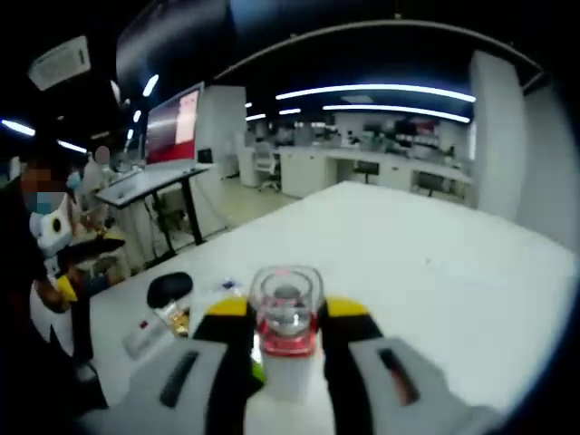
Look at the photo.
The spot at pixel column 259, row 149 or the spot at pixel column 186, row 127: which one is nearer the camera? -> The spot at pixel column 186, row 127 is nearer the lens.
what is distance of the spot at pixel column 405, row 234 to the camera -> Estimated at 0.46 metres.
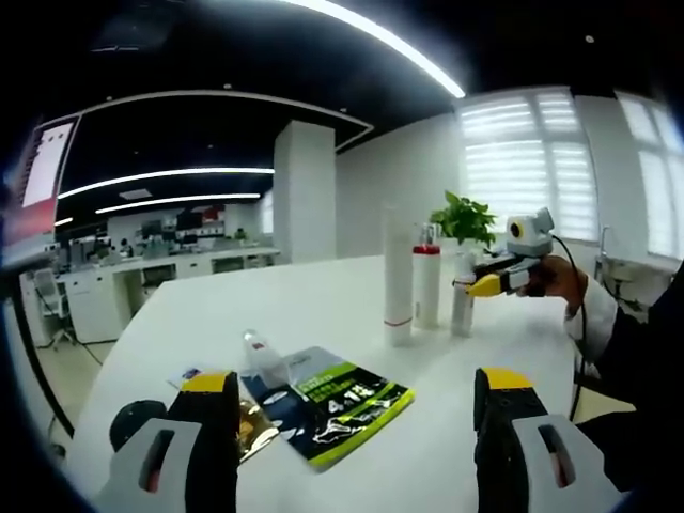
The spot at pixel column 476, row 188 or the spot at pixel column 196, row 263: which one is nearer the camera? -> The spot at pixel column 196, row 263 is nearer the lens.
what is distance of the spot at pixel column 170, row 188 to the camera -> Estimated at 3.84 metres.
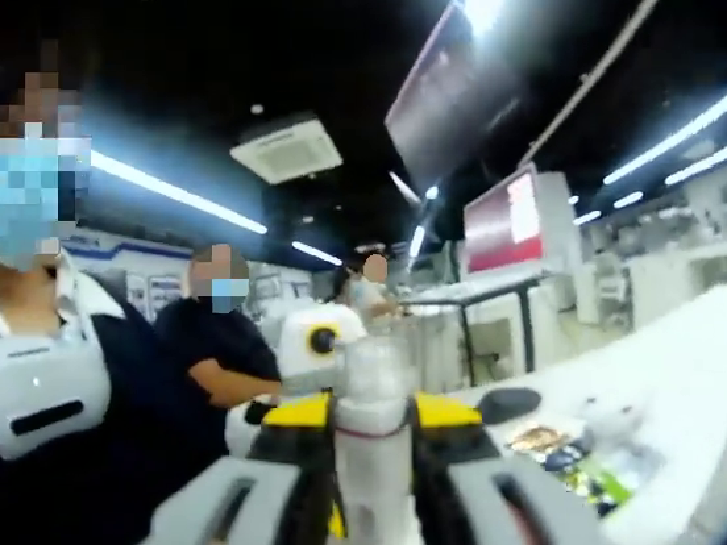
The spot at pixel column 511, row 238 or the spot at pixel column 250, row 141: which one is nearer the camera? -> The spot at pixel column 511, row 238 is nearer the lens.
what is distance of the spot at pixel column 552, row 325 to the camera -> Estimated at 1.64 metres.
